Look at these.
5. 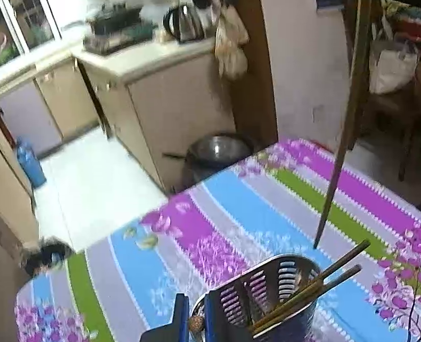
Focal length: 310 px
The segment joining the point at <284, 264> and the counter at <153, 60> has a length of one hundred twenty-two centimetres.
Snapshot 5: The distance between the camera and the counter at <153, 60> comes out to one hundred thirty-four centimetres.
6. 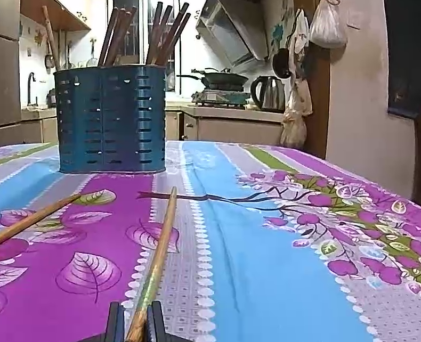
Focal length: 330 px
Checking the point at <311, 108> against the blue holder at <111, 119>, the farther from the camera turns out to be the point at <311, 108>.
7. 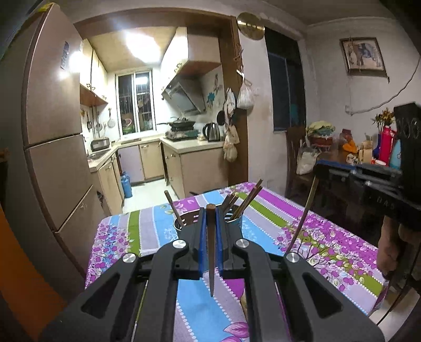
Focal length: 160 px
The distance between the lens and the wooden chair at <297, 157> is one hundred sixty-seven centimetres.
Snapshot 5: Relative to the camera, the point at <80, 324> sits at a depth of forty-five centimetres.
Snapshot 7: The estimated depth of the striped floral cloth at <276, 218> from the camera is fifty centimetres.
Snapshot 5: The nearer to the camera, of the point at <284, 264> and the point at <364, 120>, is the point at <284, 264>.
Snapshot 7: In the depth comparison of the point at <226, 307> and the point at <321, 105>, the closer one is the point at <226, 307>.
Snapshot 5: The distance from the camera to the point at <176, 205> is sixty-four centimetres.
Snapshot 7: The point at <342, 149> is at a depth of one hundred thirty-seven centimetres.
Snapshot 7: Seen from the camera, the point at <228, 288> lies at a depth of twenty-eight centimetres.
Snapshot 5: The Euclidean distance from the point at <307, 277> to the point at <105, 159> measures two hundred seventeen centimetres.
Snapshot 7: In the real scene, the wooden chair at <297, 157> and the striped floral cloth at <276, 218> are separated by one hundred forty-four centimetres, point to point.
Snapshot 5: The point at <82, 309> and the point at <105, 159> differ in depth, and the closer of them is the point at <82, 309>.
